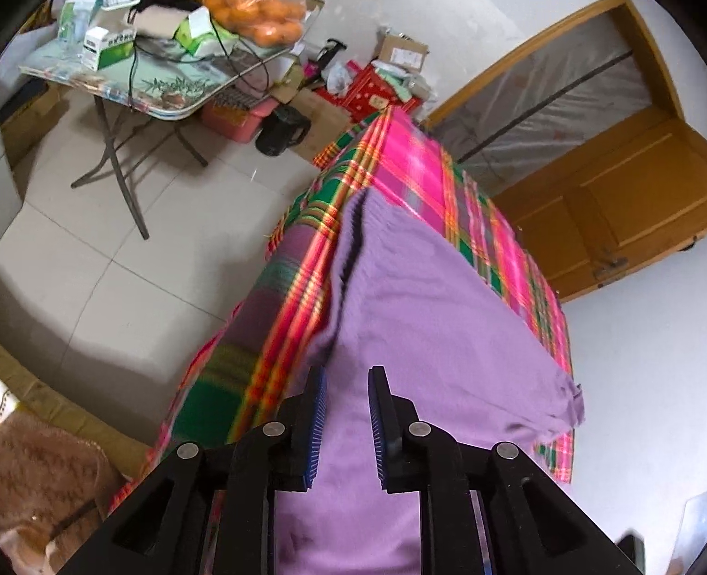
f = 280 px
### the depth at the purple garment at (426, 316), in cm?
24.6 centimeters

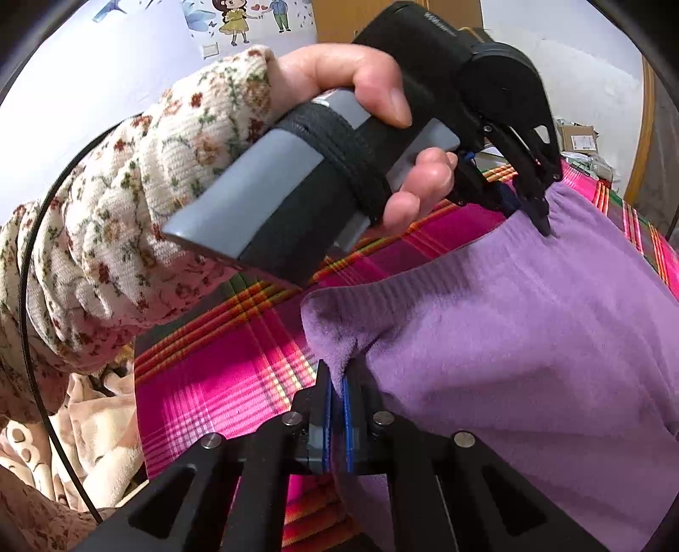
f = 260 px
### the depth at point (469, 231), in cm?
20.5 centimeters

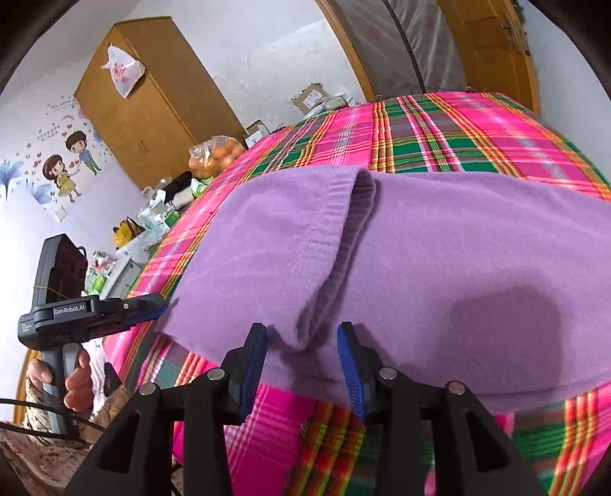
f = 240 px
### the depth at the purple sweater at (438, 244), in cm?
13.2 centimeters

